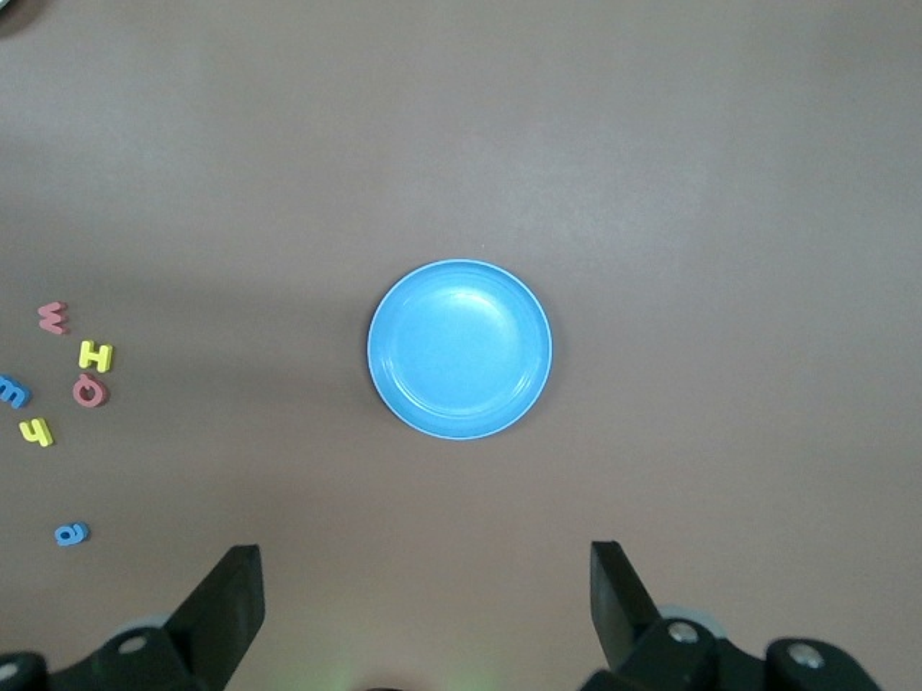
Report the depth value at the blue plate at 458,334. Report lengths in cm. Round it. Leave out the unit.
Answer:
61
The blue plate at 458,334: how wide (cm)? Round it. Leave out the unit.
Answer:
20
